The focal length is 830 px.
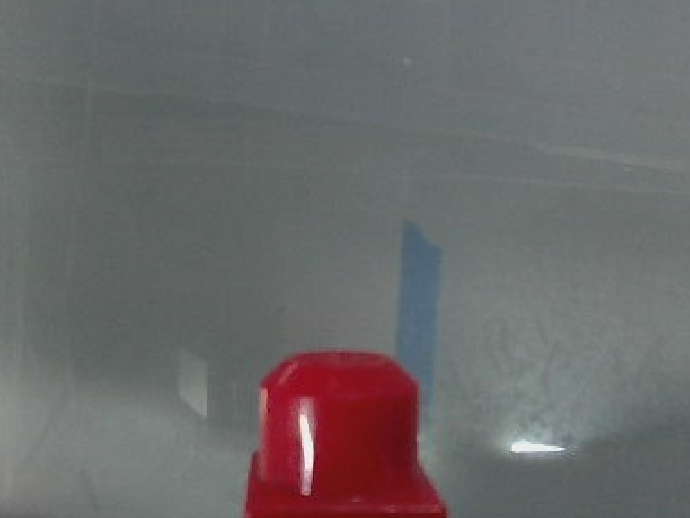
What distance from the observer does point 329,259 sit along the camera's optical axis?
211 mm

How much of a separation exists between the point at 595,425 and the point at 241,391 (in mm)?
92

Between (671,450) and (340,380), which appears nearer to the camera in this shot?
(340,380)

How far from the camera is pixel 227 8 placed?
0.205 meters

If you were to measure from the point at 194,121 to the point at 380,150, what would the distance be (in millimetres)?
47

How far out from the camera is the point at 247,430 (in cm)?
21.4

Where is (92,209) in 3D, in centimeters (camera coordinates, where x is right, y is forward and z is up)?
(-6.4, 20.7, 1.3)

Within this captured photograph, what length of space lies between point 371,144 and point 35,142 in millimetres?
84

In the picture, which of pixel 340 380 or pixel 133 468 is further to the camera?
pixel 133 468

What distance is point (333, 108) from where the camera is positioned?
0.208 meters

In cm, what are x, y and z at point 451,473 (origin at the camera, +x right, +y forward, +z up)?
(2.8, 21.8, -5.6)

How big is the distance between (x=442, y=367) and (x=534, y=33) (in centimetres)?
8.6

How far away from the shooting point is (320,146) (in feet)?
0.686

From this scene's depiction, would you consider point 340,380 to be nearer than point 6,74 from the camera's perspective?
Yes

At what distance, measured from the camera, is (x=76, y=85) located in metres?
0.205

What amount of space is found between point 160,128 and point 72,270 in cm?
4.3

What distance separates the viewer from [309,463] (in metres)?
0.130

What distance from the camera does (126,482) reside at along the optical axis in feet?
0.701

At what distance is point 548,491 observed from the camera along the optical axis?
0.721 ft

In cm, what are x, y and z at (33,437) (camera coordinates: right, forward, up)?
(-8.2, 21.1, -4.7)

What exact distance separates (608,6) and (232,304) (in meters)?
0.117
